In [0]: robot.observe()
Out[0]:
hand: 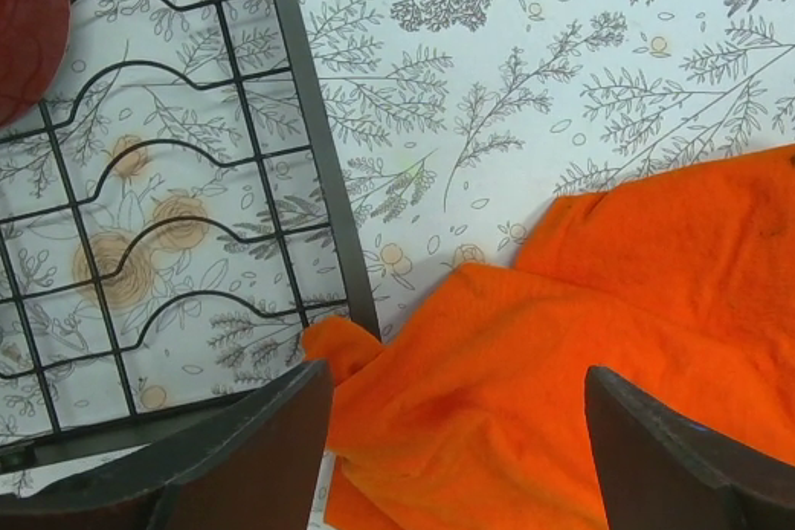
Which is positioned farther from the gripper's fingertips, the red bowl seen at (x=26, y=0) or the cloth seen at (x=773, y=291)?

red bowl

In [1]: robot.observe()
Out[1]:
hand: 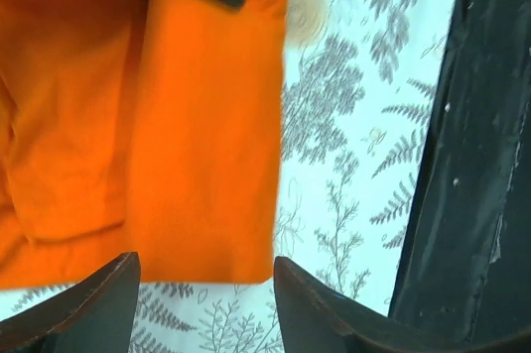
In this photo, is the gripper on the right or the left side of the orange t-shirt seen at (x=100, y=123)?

right

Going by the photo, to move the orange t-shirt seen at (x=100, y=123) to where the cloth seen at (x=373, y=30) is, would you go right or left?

right

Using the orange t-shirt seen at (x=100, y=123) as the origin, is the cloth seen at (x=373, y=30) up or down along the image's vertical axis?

up

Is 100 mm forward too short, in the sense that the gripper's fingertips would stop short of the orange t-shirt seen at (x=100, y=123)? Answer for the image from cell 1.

no

